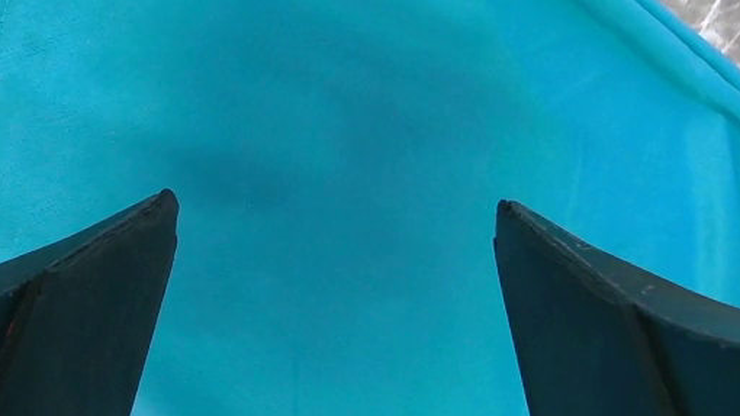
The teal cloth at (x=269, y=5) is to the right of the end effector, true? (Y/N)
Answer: N
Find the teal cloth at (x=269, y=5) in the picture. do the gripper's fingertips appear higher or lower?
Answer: lower
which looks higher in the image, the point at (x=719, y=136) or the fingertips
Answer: the point at (x=719, y=136)
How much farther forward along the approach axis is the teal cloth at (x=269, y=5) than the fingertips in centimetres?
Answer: 9.0 centimeters
